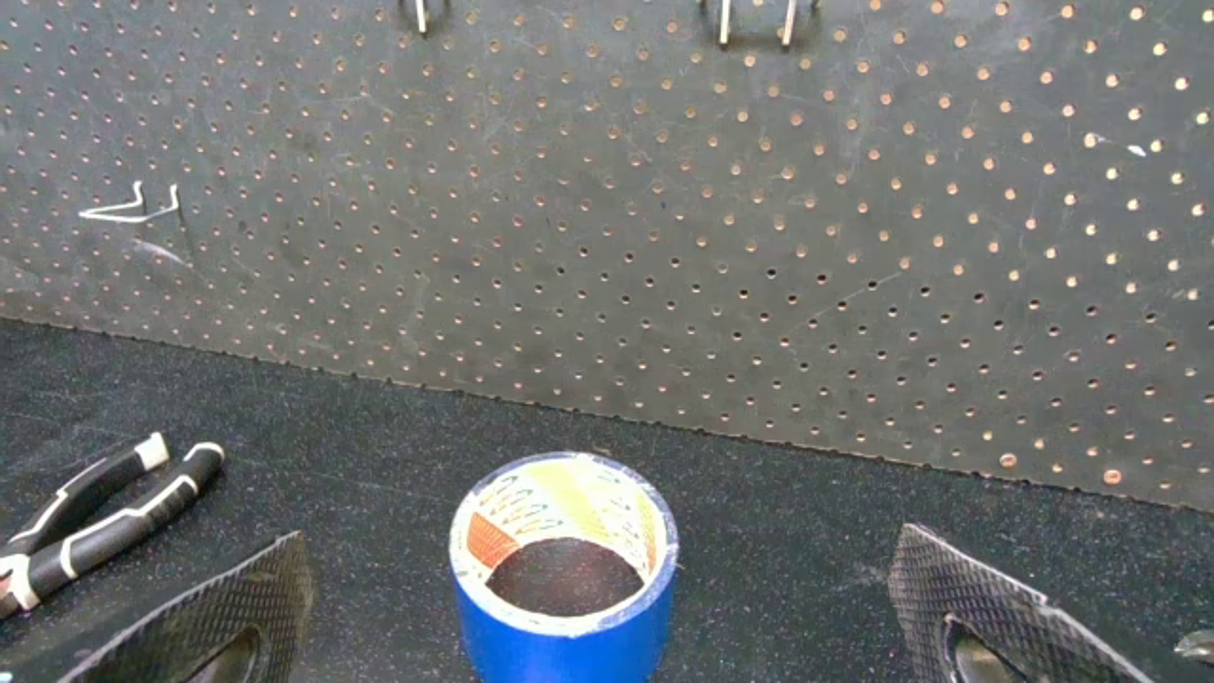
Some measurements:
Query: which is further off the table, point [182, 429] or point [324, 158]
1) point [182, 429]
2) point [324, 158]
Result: 2) point [324, 158]
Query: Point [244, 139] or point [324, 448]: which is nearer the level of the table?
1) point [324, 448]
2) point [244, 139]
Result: 1) point [324, 448]
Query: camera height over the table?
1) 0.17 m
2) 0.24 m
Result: 2) 0.24 m
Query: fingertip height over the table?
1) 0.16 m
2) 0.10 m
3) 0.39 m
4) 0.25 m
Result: 1) 0.16 m
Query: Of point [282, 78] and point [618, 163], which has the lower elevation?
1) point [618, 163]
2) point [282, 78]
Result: 1) point [618, 163]
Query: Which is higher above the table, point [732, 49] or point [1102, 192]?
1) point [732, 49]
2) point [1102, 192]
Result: 1) point [732, 49]
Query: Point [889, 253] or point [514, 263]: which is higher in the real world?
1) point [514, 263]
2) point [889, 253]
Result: 2) point [889, 253]
